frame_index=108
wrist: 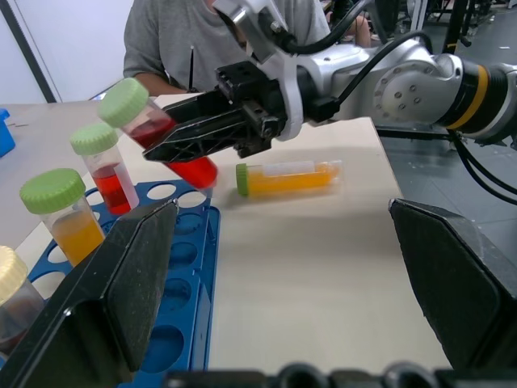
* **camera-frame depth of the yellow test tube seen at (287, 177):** 353 millimetres
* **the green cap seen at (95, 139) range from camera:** 249 millimetres
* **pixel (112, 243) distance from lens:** 70 millimetres
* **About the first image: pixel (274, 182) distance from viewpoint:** 353 millimetres
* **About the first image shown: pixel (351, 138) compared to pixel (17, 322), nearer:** Pixel (17, 322)
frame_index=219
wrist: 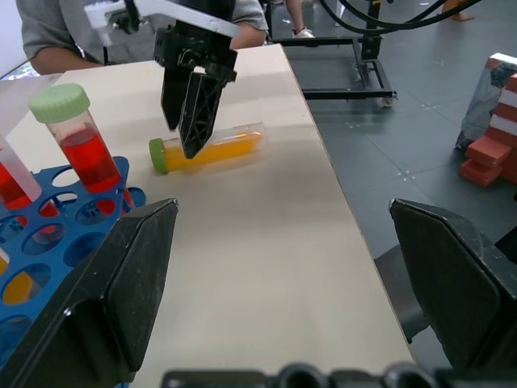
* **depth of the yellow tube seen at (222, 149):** 329 millimetres
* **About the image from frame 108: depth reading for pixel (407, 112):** 266 millimetres
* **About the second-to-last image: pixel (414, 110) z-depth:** 265 millimetres
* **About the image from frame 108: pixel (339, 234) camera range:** 301 millimetres
